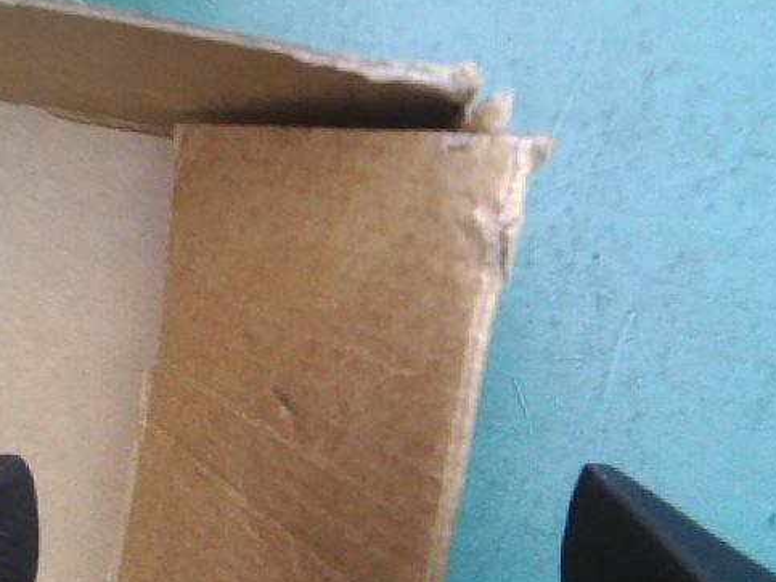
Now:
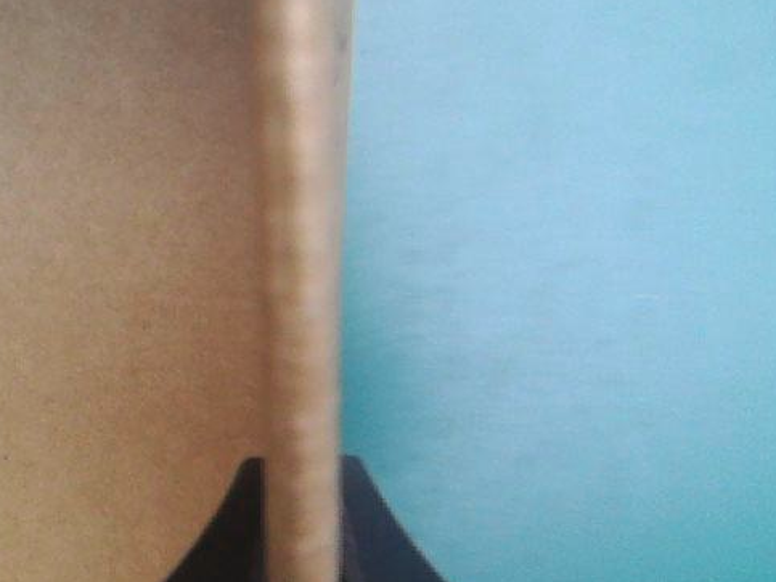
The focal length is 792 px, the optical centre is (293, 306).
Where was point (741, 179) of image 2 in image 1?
out of view
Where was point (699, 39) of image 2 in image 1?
out of view
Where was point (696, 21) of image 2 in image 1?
out of view
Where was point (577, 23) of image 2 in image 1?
out of view
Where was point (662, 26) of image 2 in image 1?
out of view
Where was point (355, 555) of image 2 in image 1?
on the gripper
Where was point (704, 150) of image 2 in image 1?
out of view
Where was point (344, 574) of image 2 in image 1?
on the gripper
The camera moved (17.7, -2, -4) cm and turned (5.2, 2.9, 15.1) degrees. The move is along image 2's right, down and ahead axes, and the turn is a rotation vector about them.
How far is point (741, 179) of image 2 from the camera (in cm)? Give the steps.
In image 1: out of view, so can't triangulate
Depth by eye ≈ 18.1 cm
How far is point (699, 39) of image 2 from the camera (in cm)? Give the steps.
In image 1: out of view, so can't triangulate
Depth by eye ≈ 18.0 cm
